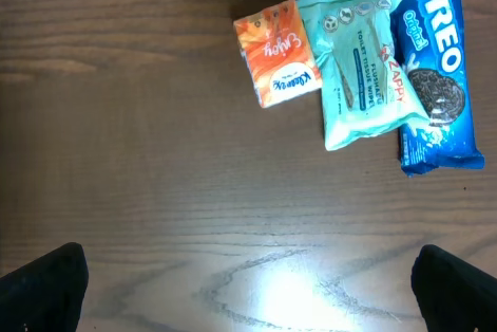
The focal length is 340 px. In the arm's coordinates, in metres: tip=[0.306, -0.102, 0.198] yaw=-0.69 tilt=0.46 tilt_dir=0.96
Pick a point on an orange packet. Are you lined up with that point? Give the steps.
Orange packet: at (276, 51)
Going straight down, the gripper lands at: (255, 181)
Gap right in the image ≈ 0.017 m
Gap up in the image ≈ 0.107 m
Image right, in the arm's axes = (cos(yaw), sin(yaw)) = (cos(-0.69), sin(-0.69)) = (0.771, -0.637)
Image up, in the arm's axes = (-sin(yaw), cos(yaw)) = (0.637, 0.771)
Move = gap right × image right + gap up × image up = 0.017 × (0.771, -0.637) + 0.107 × (0.637, 0.771) = (0.081, 0.072) m
New position = tip + move = (0.306, -0.102) + (0.081, 0.072) = (0.387, -0.030) m
Distance to move = √(0.081² + 0.072²) = 0.108 m
Lined up (within 0.02 m)? 0.108 ≥ 0.02, so no
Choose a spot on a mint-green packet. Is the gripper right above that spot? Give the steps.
Mint-green packet: at (369, 98)
Going straight down, the gripper lands at: (255, 181)
Gap right in the image ≈ 0.086 m
Gap up in the image ≈ 0.068 m
Image right, in the arm's axes = (cos(yaw), sin(yaw)) = (cos(-0.69), sin(-0.69)) = (0.771, -0.637)
Image up, in the arm's axes = (-sin(yaw), cos(yaw)) = (0.637, 0.771)
Move = gap right × image right + gap up × image up = 0.086 × (0.771, -0.637) + 0.068 × (0.637, 0.771) = (0.110, -0.002) m
New position = tip + move = (0.306, -0.102) + (0.110, -0.002) = (0.416, -0.104) m
Distance to move = √(0.110² + (-0.002)²) = 0.110 m
Lined up (within 0.02 m)? 0.110 ≥ 0.02, so no
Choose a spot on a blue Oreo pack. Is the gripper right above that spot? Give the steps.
Blue Oreo pack: at (438, 143)
Going straight down, the gripper lands at: (255, 181)
Gap right in the image ≈ 0.143 m
Gap up in the image ≈ 0.036 m
Image right, in the arm's axes = (cos(yaw), sin(yaw)) = (cos(-0.69), sin(-0.69)) = (0.771, -0.637)
Image up, in the arm's axes = (-sin(yaw), cos(yaw)) = (0.637, 0.771)
Move = gap right × image right + gap up × image up = 0.143 × (0.771, -0.637) + 0.036 × (0.637, 0.771) = (0.133, -0.063) m
New position = tip + move = (0.306, -0.102) + (0.133, -0.063) = (0.439, -0.165) m
Distance to move = √(0.133² + (-0.063)²) = 0.147 m
Lined up (within 0.02 m)? 0.147 ≥ 0.02, so no
